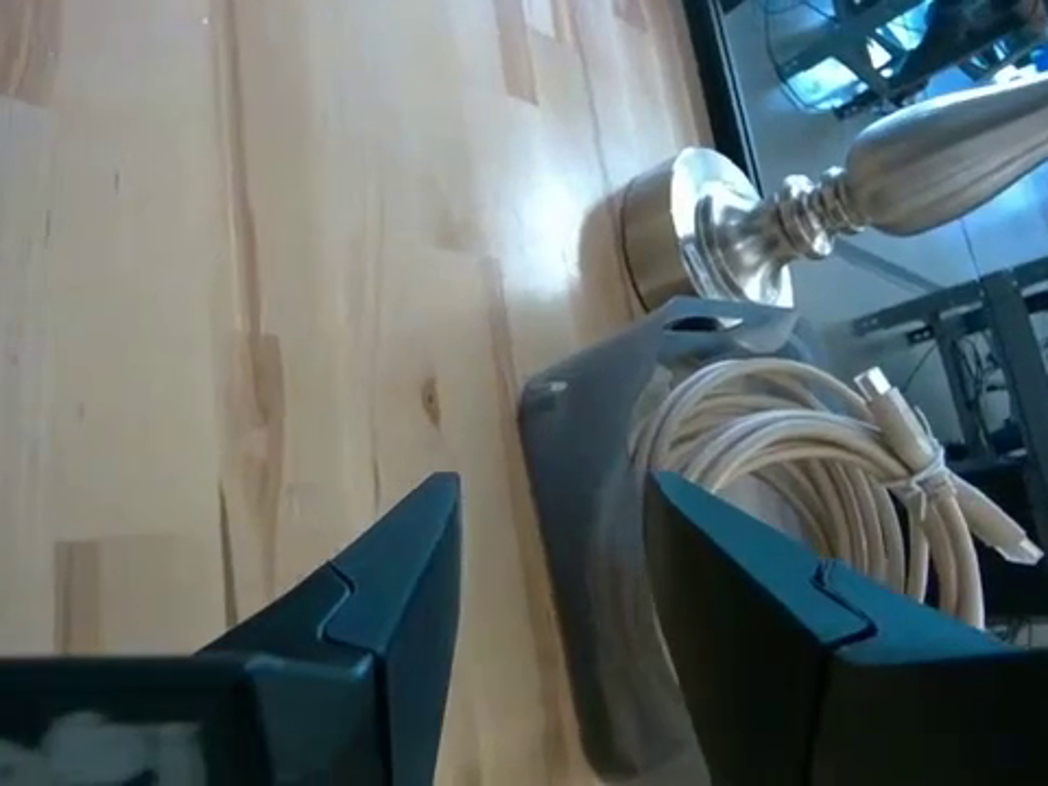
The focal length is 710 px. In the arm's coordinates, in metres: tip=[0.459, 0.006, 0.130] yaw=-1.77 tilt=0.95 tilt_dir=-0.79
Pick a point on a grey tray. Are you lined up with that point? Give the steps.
Grey tray: at (594, 503)
Where the gripper would land if lowered straight down: (244, 594)
Gap right in the image ≈ 0.123 m
Gap up in the image ≈ 0.040 m
Image right, in the arm's axes = (cos(yaw), sin(yaw)) = (cos(-1.77), sin(-1.77)) = (-0.198, -0.980)
Image up, in the arm's axes = (-sin(yaw), cos(yaw)) = (0.980, -0.198)
Move = gap right × image right + gap up × image up = 0.123 × (-0.198, -0.980) + 0.040 × (0.980, -0.198) = (0.015, -0.128) m
New position = tip + move = (0.459, 0.006) + (0.015, -0.128) = (0.474, -0.122) m
Length of the move = √(0.015² + (-0.128)²) = 0.129 m
Lined up (within 0.02 m)? 0.129 ≥ 0.02, so no
